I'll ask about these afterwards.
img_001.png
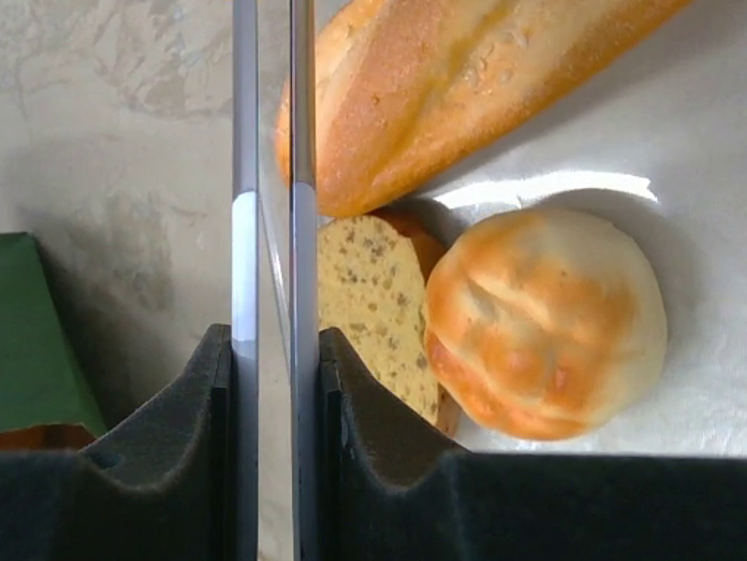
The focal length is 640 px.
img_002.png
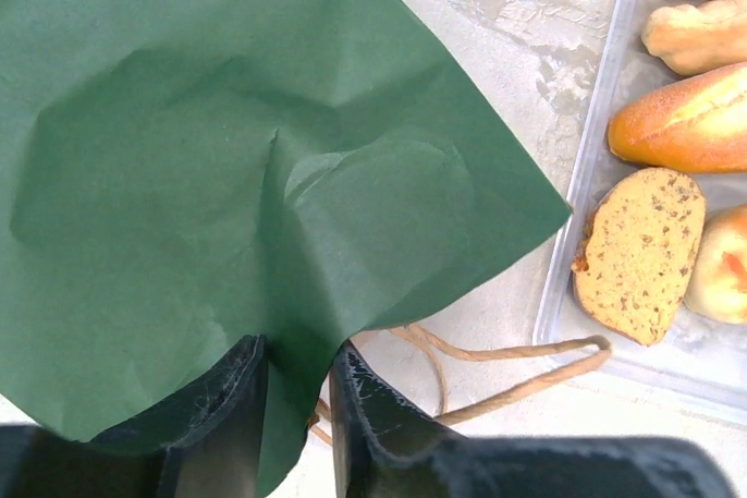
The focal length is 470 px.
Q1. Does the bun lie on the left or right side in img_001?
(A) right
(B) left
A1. (A) right

